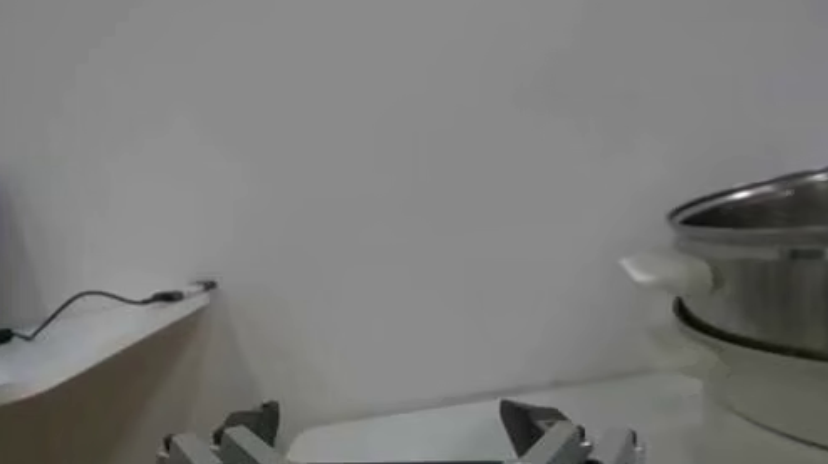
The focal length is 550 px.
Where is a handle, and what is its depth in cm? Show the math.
Location: (667, 270)
Edge pixels: (623, 258), (713, 284)
Apparent size = sqrt((713 - 623)^2 + (284 - 258)^2) = 94 px
Real size ≈ 6.4 cm
Distance = focal length * real size / apparent size = 550 * 6.4 / 94 = 37.4 cm
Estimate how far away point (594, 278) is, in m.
0.665
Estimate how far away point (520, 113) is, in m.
0.645
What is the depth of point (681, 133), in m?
0.620
